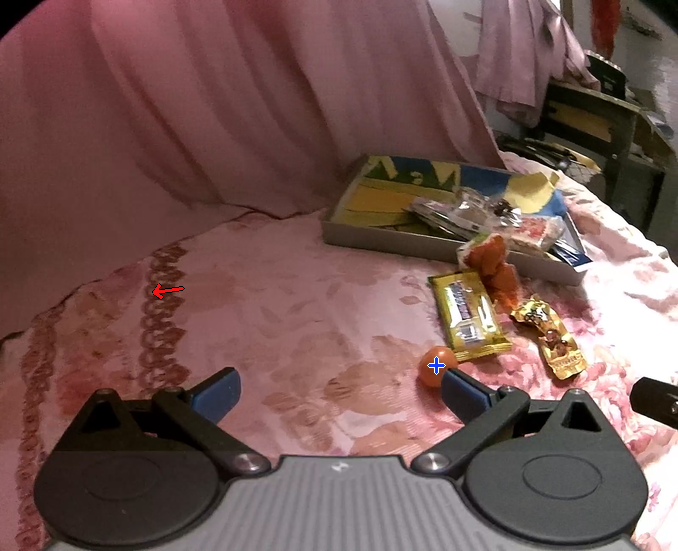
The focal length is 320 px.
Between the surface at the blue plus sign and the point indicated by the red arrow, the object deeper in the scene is the point indicated by the red arrow.
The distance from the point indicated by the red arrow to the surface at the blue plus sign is 30.9 cm.
